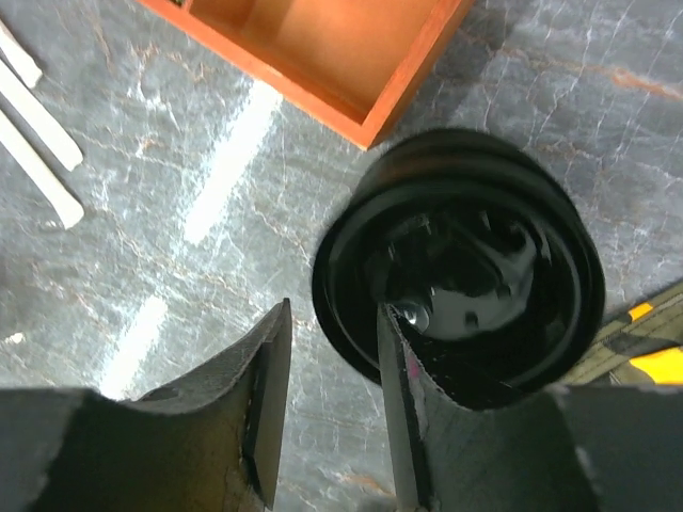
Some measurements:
Is the distance from the camera to the surface at (515, 252) greater than the distance to the surface at (317, 157)? (Y/N) -> N
How much further away from here is the surface at (60, 292) than the surface at (88, 44)? Use mm. -> Around 62 mm
Range to the surface at (390, 372)? Use mm. -> Around 110 mm
Estimate the camera's range to the surface at (26, 85). Use mm. -> Around 240 mm
Estimate the camera's range to the surface at (372, 473). Use mm. -> Around 272 mm
For the log: distance between the surface at (372, 473) and the surface at (88, 44)? Use mm. -> Around 306 mm
